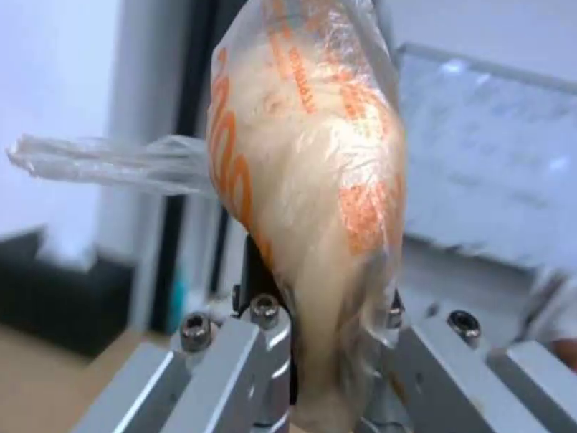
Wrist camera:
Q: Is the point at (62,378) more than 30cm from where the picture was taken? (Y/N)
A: Y
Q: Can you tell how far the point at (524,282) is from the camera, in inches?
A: about 104in
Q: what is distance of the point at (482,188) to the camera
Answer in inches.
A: about 99in
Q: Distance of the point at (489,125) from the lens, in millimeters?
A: about 2474mm
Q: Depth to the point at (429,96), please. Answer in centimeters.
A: about 250cm
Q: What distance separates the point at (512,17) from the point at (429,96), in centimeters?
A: about 67cm
